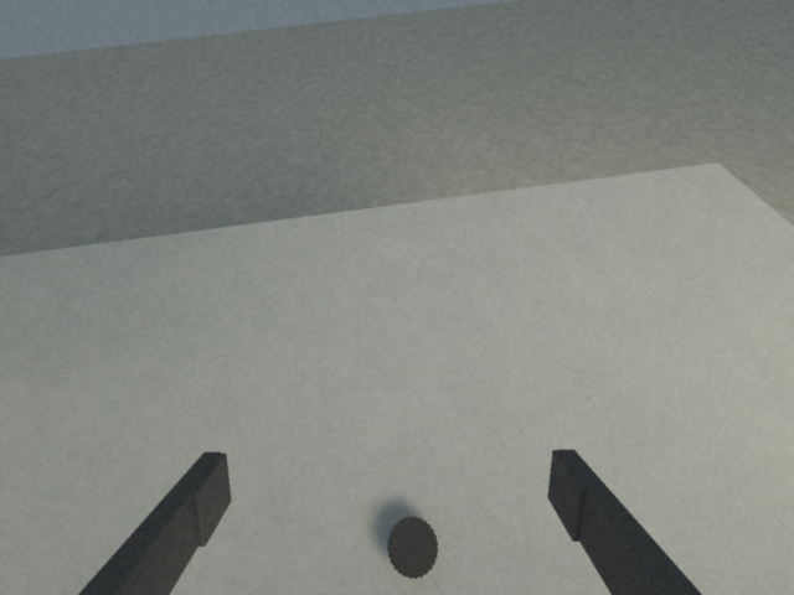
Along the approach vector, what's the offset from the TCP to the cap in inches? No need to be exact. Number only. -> 5
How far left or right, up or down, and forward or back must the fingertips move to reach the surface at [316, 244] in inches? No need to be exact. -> left 4 / up 2 / forward 15
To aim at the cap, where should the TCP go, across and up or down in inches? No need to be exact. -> right 1 / down 6
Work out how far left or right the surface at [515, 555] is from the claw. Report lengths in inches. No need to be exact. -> right 4
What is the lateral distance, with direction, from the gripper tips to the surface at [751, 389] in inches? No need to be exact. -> right 13
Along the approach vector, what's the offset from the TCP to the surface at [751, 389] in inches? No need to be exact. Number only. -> 8
